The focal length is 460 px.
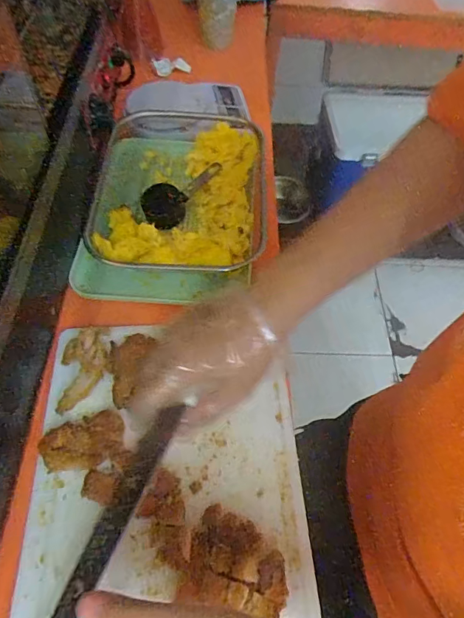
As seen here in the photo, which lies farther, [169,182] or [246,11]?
[246,11]

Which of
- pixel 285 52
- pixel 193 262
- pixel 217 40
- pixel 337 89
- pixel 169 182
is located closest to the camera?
pixel 193 262

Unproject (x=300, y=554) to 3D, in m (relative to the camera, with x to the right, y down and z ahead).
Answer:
(0.060, 0.216, 0.400)

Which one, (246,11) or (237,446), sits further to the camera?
(246,11)

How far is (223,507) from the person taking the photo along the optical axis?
0.408 meters

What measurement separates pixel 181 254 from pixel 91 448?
0.233m

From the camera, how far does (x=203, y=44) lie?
0.966 m

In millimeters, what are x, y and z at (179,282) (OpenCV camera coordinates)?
(-65, -33, 571)

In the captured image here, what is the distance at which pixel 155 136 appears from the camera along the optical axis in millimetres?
716

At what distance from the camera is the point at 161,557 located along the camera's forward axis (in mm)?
384

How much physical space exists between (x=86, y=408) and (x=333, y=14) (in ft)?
3.658

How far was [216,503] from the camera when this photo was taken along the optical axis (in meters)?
0.411

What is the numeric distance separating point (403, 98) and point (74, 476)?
5.159 ft

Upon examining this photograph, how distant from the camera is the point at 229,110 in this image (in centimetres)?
79.8

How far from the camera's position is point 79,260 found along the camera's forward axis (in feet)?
1.844

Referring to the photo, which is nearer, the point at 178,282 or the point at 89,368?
the point at 89,368

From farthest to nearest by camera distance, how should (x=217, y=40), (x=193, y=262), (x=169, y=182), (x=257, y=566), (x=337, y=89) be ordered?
1. (x=337, y=89)
2. (x=217, y=40)
3. (x=169, y=182)
4. (x=193, y=262)
5. (x=257, y=566)

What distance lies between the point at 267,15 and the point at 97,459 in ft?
3.442

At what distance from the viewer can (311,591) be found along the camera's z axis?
0.383 m

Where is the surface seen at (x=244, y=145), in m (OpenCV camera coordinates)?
(0.018, -0.232, 0.649)

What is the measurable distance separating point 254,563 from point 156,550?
0.085 meters

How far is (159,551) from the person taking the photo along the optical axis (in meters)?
0.388

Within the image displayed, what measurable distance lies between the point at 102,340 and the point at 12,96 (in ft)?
1.054
